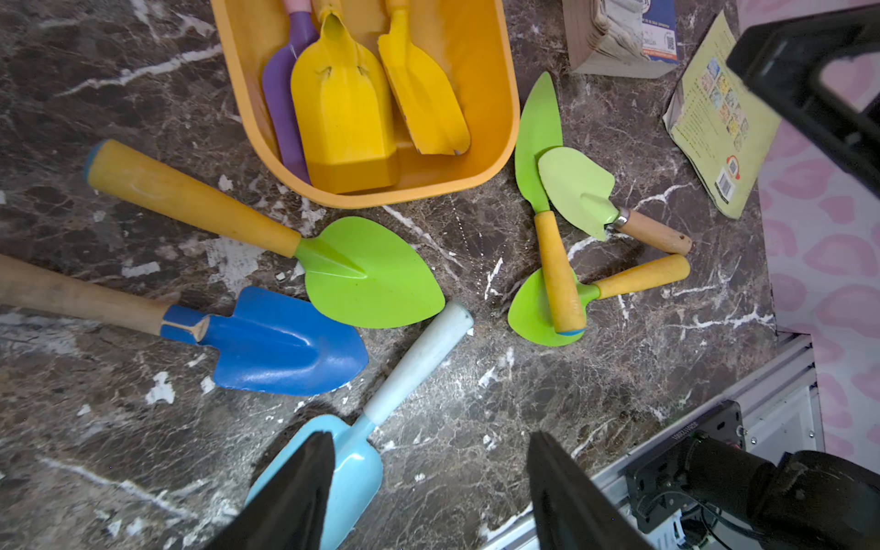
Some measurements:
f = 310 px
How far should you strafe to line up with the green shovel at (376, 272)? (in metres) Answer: left: 0.041
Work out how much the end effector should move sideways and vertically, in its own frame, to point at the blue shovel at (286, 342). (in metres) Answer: left: 0.098, then down: 0.045
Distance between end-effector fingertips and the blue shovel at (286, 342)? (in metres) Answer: 0.150
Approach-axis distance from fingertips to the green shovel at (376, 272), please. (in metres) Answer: 0.145
